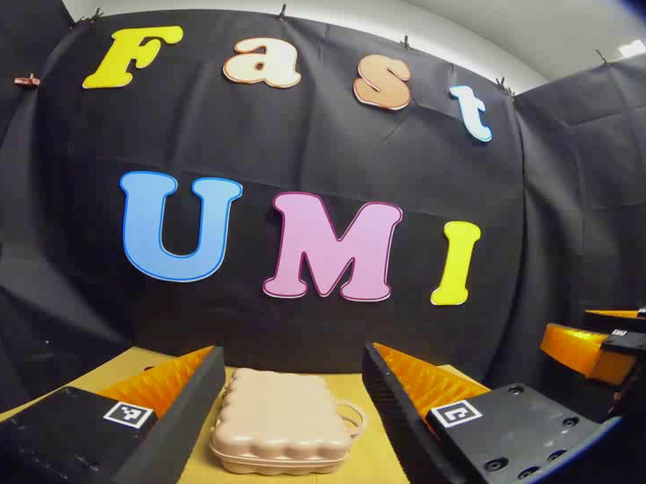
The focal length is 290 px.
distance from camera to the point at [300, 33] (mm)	760
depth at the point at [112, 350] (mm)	708
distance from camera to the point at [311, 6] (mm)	939
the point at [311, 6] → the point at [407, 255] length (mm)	1392
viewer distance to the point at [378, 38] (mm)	817
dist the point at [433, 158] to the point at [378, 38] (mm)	595
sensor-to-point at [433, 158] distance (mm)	830
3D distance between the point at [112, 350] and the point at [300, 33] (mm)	1450
